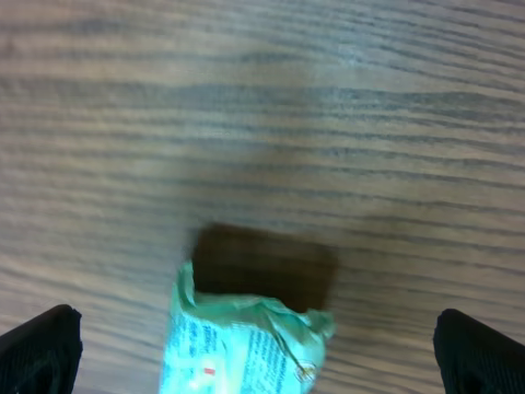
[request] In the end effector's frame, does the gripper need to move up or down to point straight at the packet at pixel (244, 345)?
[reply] Down.
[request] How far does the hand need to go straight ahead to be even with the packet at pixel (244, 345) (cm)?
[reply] Approximately 3.1 cm.
